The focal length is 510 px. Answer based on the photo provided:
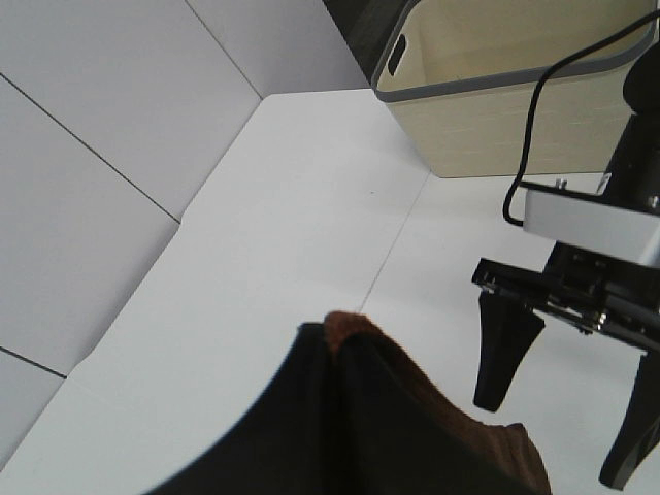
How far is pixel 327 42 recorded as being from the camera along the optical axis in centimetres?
152.9

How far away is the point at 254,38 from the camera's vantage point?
130.4 centimetres

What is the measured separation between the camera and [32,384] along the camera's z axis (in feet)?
3.311

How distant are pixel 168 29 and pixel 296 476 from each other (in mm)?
1200

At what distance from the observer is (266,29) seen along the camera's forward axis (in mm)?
1331

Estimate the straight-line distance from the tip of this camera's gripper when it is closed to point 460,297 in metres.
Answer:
0.622

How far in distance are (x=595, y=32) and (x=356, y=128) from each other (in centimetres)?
45.7

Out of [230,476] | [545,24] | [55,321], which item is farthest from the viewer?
[55,321]

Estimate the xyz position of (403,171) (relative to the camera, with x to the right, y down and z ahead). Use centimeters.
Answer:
(13.7, -9.6, 91.6)

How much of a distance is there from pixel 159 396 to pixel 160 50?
0.714m

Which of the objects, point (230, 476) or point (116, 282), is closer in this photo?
point (230, 476)

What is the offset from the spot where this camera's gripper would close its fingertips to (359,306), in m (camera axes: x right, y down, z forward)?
(0.049, 0.096, 0.671)

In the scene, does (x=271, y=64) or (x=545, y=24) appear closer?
(x=545, y=24)

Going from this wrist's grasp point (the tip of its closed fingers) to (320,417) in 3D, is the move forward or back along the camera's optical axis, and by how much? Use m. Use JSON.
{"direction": "back", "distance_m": 0.040}

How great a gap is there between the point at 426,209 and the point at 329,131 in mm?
362

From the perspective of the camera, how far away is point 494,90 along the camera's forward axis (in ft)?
2.123

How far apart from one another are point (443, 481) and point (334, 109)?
1121 millimetres

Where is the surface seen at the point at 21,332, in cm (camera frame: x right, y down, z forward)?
(-58.3, 20.4, 97.7)

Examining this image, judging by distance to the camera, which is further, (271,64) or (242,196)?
(271,64)

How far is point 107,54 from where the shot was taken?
1023 mm

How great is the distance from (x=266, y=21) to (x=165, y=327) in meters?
0.814

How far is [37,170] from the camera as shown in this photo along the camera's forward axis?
3.139ft

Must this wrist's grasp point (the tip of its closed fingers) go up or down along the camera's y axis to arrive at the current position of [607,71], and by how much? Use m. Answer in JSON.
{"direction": "up", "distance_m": 0.199}

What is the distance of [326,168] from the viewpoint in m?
1.037

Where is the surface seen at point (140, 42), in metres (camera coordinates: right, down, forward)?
(-0.391, -0.381, 1.072)

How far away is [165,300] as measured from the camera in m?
1.055

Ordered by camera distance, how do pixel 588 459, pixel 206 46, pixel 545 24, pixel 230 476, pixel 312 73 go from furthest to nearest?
pixel 312 73, pixel 206 46, pixel 545 24, pixel 588 459, pixel 230 476
